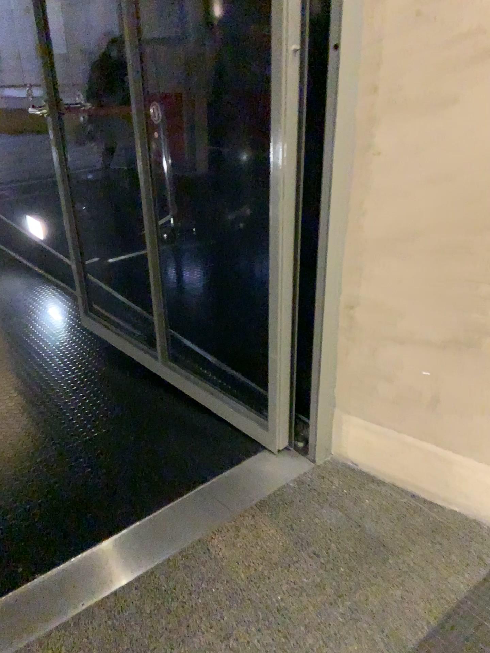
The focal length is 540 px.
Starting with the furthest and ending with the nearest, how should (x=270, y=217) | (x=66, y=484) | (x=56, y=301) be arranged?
(x=56, y=301)
(x=66, y=484)
(x=270, y=217)

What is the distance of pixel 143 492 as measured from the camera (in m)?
1.76

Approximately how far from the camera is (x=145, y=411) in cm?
218

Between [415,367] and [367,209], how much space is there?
1.56 ft

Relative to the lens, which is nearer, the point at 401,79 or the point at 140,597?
the point at 401,79

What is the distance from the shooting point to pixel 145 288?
2396mm

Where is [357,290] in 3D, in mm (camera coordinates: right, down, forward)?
(329, -83, 1574)

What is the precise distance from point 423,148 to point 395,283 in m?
0.37

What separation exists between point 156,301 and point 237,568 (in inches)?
43.7

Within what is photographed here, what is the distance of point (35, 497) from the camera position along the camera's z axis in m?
1.75

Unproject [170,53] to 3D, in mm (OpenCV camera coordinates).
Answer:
(-248, -906, 1848)

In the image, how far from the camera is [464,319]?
1.40 meters

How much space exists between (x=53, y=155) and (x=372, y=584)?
211 centimetres

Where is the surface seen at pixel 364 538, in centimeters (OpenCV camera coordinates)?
(35, 64, 158)

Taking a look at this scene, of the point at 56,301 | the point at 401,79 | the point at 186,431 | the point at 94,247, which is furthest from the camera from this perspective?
the point at 56,301

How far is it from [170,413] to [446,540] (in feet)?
3.58

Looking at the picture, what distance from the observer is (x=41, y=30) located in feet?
7.13

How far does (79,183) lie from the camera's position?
8.10 feet

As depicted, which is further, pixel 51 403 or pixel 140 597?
pixel 51 403

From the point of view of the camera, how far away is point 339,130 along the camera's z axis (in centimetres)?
135

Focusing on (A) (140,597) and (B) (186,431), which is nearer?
(A) (140,597)

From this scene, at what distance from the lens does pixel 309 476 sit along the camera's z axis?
181 centimetres

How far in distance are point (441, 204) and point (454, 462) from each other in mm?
766
